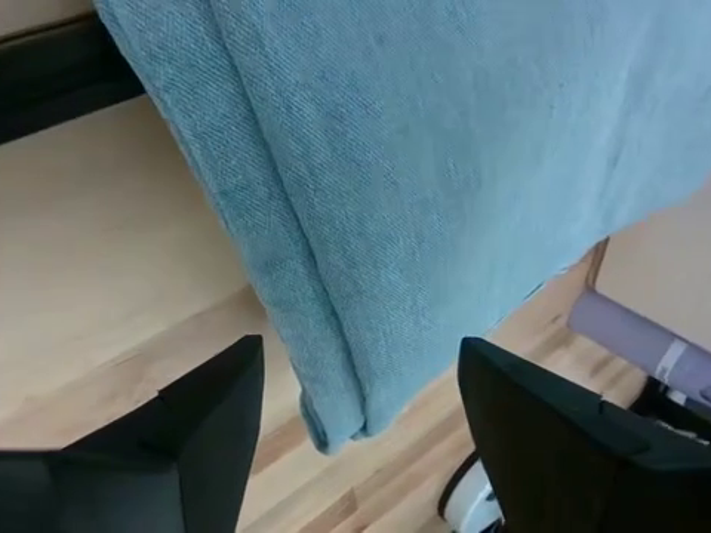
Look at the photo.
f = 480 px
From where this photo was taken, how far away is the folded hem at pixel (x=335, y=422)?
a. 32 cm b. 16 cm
b. 16 cm
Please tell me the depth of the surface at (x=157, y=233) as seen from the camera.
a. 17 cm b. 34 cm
a. 17 cm
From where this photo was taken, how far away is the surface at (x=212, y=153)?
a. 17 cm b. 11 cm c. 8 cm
b. 11 cm
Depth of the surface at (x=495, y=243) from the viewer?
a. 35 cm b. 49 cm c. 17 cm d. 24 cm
c. 17 cm
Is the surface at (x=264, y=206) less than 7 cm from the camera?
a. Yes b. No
b. No
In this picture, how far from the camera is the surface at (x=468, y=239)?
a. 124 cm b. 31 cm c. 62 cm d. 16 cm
d. 16 cm
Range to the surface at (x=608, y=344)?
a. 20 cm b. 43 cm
b. 43 cm
